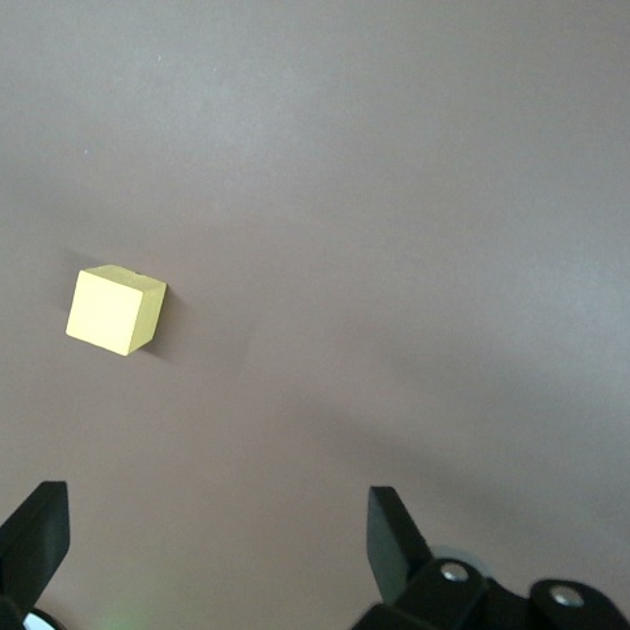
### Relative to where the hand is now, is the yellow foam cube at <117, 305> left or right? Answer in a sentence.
From the hand's current position, the yellow foam cube at <117, 305> is to the left.

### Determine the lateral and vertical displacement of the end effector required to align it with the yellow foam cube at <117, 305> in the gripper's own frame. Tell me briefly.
It's 104 mm to the left and 52 mm up.

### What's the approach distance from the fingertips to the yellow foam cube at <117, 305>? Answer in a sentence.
Counting only the direction the gripper points, the yellow foam cube at <117, 305> is ahead of the jaw tips by 275 mm.

